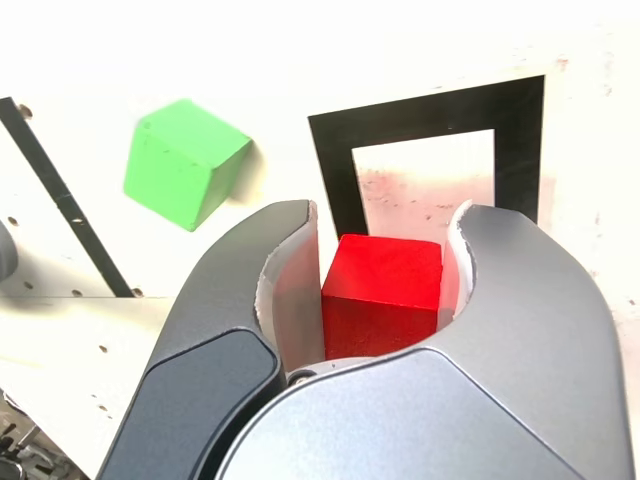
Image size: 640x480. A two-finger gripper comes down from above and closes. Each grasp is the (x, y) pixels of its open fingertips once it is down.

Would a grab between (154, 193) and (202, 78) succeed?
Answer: Yes

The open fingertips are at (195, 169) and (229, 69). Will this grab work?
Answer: No

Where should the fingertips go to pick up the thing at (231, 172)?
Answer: [[160, 89], [260, 158]]

